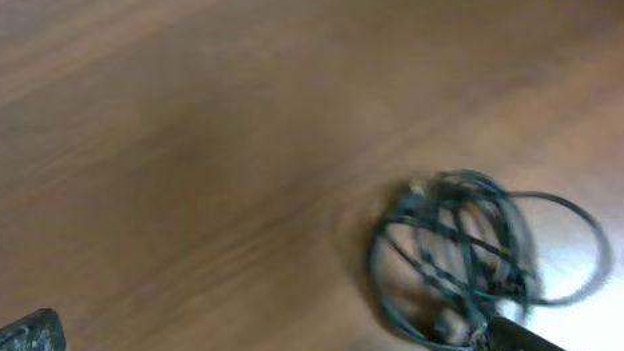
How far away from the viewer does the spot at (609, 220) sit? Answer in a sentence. The spot at (609, 220) has a depth from the camera of 44.5 cm.
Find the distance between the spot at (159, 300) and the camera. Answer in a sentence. The spot at (159, 300) appears at a camera distance of 36.3 cm.
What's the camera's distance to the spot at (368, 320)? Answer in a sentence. The spot at (368, 320) sits 38.0 cm from the camera.
